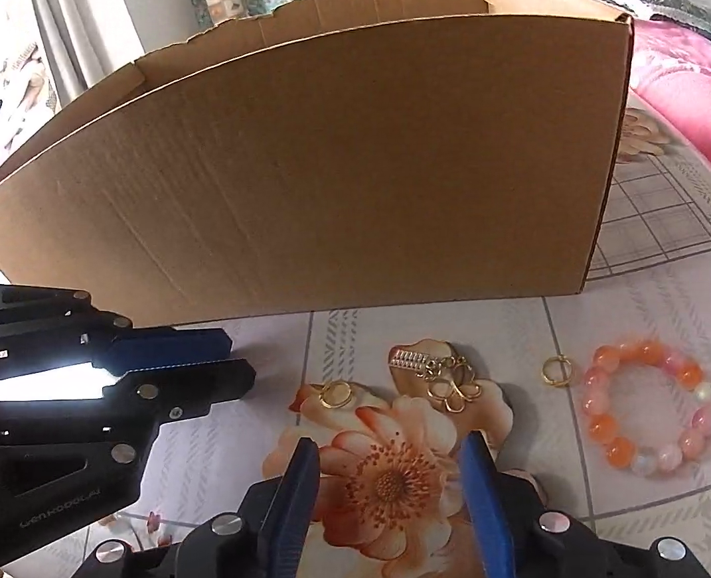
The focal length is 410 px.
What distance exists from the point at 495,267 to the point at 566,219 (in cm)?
3.4

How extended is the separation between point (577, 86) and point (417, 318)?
0.353 ft

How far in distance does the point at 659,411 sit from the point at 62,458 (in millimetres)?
184

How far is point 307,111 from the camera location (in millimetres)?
106

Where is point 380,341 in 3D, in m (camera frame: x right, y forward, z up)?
(0.010, 0.162, -0.021)

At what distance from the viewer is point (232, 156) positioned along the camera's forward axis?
11.9 cm

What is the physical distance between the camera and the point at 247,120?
0.357 ft

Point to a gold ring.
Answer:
(336, 395)

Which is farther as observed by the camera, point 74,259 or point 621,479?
point 74,259

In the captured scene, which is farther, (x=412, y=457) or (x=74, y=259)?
(x=74, y=259)

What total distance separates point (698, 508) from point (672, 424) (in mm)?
32

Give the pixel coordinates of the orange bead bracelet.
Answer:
(646, 407)

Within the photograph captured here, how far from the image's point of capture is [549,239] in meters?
0.13

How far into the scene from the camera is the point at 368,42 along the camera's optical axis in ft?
0.29

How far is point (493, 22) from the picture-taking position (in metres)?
0.08

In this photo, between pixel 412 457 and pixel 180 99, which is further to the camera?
pixel 412 457

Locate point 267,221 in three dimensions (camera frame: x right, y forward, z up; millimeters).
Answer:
(-31, 140, 24)

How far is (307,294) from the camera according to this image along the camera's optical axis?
17.0 cm

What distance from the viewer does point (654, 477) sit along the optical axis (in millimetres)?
94
